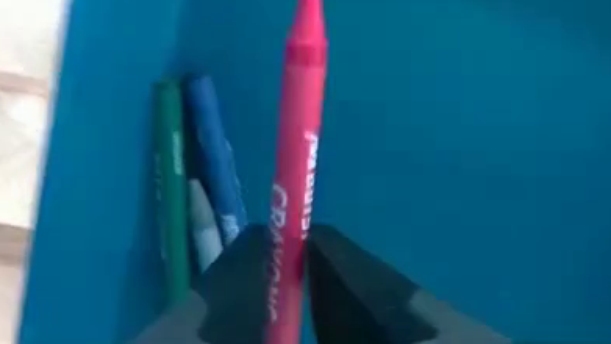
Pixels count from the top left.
what depth is the red crayon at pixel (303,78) at
1. 13 cm
2. 8 cm
2
